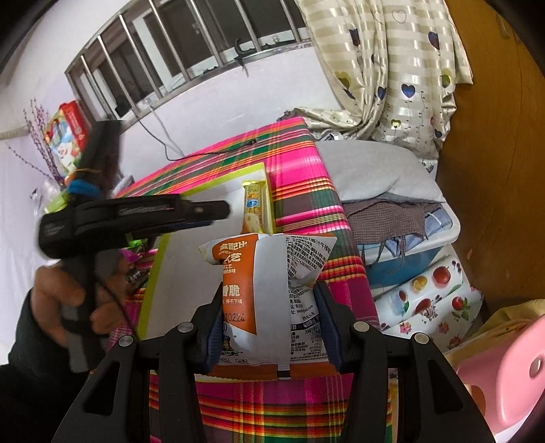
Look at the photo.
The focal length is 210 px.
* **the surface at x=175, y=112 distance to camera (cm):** 67
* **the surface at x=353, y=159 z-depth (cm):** 59
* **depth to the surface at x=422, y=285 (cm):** 64
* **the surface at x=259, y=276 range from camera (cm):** 9
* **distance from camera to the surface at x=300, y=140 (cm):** 40
